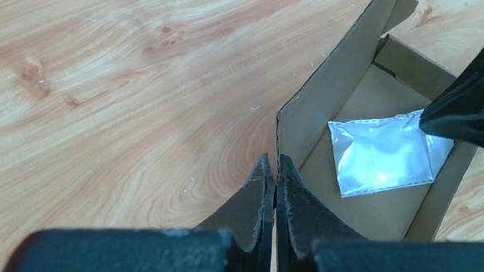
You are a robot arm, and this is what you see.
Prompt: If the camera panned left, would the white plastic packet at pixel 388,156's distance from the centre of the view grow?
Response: yes

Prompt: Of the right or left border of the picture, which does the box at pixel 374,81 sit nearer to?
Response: right

